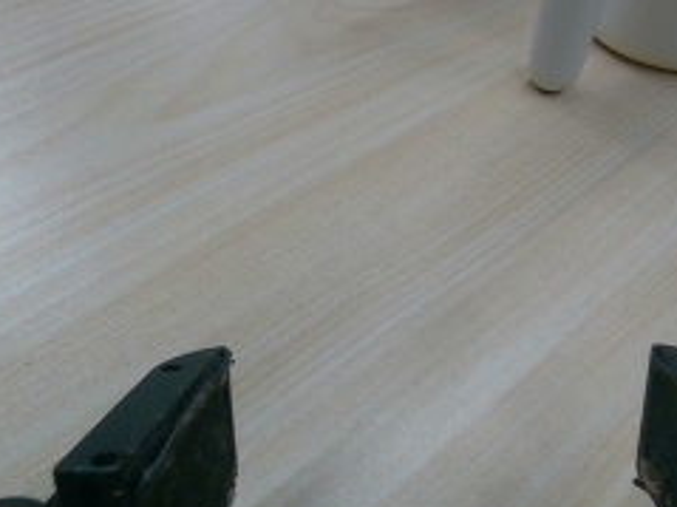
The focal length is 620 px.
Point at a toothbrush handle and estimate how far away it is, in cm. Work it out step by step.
Position in the image: (562, 43)
Opposite edges: (536, 37), (588, 50)
Apparent size = sqrt((588 - 536)^2 + (50 - 37)^2) = 54 px
Actual size: about 1.7 cm
Depth = focal length * actual size / apparent size = 620 * 1.7 / 54 = 19.5 cm
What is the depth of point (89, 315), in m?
0.144
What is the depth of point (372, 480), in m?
0.124
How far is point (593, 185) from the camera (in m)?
0.181
